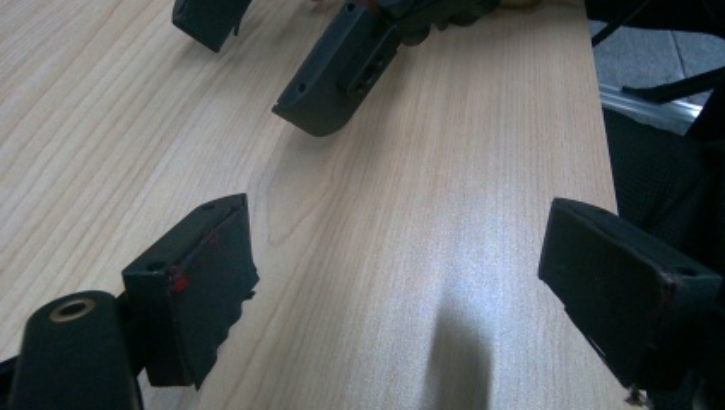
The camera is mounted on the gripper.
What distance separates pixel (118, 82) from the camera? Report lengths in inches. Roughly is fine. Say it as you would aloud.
Seven inches.
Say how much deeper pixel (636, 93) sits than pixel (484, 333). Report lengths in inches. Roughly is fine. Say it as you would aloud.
Forty-five inches.
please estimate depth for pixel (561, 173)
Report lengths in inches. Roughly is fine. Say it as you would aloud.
Six inches.
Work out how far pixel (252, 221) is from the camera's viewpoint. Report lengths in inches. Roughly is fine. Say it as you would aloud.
Five inches.
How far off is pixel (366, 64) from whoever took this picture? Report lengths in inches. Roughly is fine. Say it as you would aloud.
Four inches.
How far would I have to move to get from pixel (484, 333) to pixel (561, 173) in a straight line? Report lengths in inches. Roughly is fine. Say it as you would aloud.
Three inches.
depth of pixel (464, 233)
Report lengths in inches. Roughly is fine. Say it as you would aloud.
Five inches.
